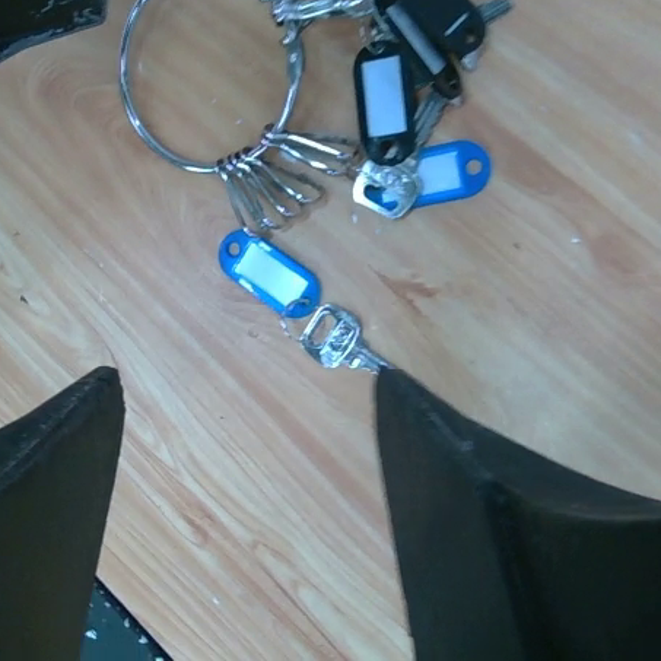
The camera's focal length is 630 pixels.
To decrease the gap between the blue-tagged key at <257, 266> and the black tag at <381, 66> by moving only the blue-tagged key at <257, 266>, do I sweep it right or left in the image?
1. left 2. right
2.
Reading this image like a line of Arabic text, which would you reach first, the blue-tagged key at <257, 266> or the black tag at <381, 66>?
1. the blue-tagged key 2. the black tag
2.
